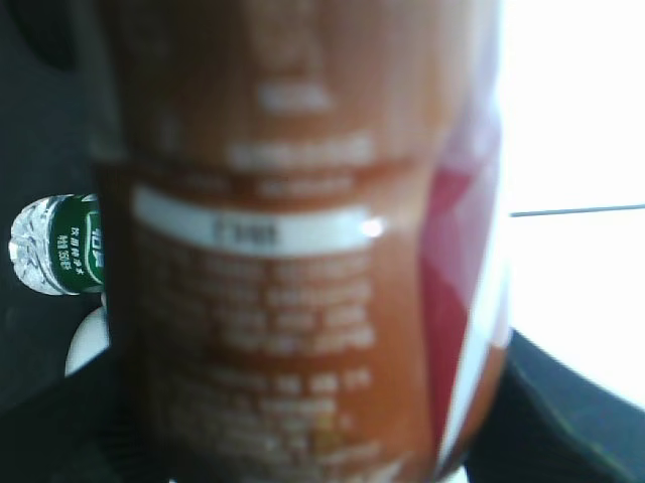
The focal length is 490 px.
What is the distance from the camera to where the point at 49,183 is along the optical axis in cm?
26.7

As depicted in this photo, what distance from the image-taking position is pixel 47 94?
0.27m

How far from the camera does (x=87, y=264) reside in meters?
0.23

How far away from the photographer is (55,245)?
231 mm

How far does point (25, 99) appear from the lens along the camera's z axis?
0.840 feet

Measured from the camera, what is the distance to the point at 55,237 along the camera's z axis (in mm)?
232

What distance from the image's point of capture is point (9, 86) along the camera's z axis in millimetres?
249
